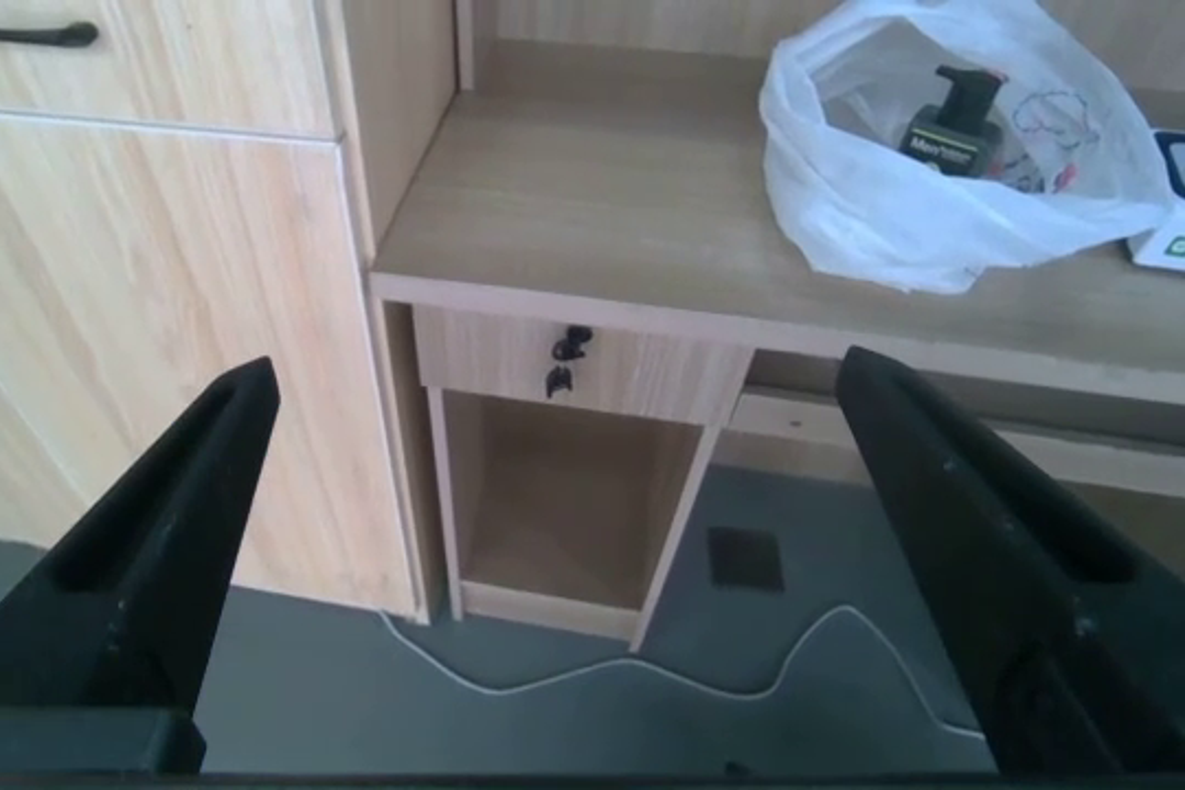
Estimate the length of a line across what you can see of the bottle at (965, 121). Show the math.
Physical size ≈ 6.1 cm
Edges: (932, 105), (1002, 140)
Apparent size = √((1002 − 932)² + (140 − 105)²) = 78 px
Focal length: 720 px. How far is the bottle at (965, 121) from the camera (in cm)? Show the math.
Depth = focal length × physical size / apparent size = 720 × 6.1 / 78 = 56.3 cm
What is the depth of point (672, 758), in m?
0.902
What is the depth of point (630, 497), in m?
1.007
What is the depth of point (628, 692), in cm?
94.7
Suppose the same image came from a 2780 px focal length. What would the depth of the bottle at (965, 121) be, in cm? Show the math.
Depth = focal length × physical size / apparent size = 2780 × 6.1 / 78 = 217.4 cm
